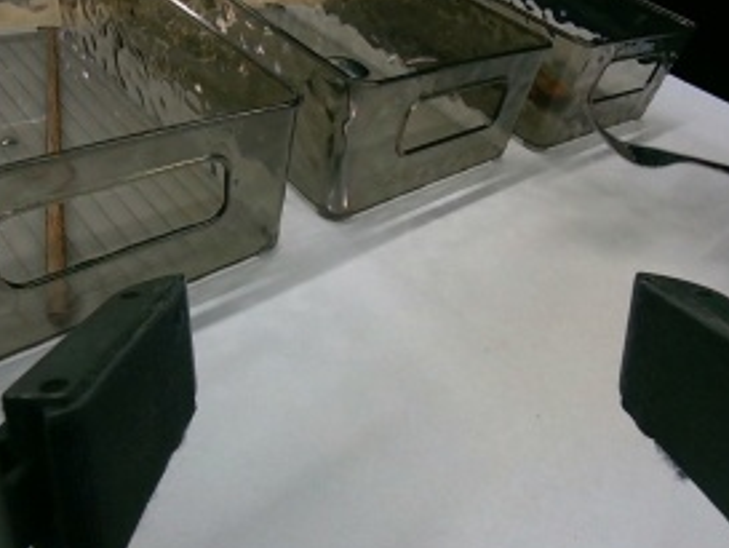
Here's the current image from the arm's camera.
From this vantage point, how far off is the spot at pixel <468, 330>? about 259 mm
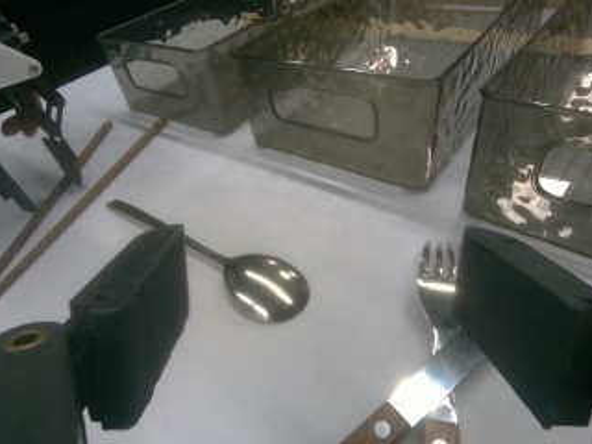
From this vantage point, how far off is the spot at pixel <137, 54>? about 353 mm
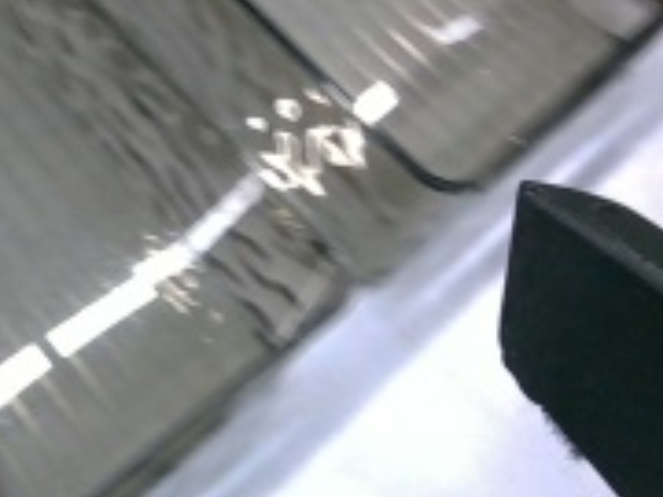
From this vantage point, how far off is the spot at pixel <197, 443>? about 229 mm
